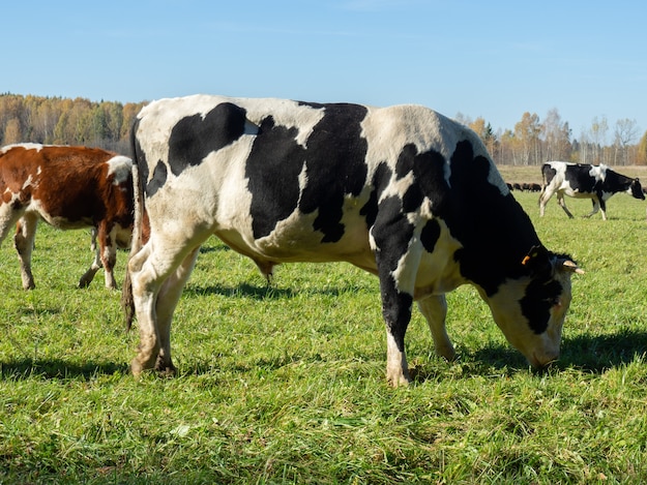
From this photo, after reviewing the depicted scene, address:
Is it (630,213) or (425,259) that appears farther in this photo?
(630,213)

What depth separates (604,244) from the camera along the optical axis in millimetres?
16371

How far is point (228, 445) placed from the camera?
4450 mm

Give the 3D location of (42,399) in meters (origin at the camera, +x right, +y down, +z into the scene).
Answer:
(-1.92, 1.08, 5.21)

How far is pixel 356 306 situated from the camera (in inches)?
357

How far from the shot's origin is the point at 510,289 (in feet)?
20.8

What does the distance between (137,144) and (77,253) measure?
8.65 meters

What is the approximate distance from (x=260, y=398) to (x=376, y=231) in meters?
1.56

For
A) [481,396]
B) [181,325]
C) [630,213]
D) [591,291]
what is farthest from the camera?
[630,213]

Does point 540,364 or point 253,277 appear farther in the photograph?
point 253,277

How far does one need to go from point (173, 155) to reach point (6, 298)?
4458 millimetres

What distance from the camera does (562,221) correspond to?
959 inches

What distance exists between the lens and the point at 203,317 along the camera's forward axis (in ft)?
27.5

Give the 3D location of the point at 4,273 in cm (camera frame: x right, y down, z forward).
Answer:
(-482, 47, 1149)

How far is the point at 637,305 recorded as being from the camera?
934 centimetres

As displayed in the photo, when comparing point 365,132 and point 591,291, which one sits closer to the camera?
point 365,132

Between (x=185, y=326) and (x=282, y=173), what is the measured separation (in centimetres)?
277

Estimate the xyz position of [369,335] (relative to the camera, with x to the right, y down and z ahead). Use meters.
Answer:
(0.45, 0.92, 7.52)

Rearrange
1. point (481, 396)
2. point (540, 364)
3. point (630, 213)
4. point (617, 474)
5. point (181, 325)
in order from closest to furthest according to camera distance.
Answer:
1. point (617, 474)
2. point (481, 396)
3. point (540, 364)
4. point (181, 325)
5. point (630, 213)

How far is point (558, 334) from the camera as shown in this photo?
642 centimetres

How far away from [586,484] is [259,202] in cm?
310

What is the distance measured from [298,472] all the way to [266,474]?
18 centimetres

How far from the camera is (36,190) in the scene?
1063 cm
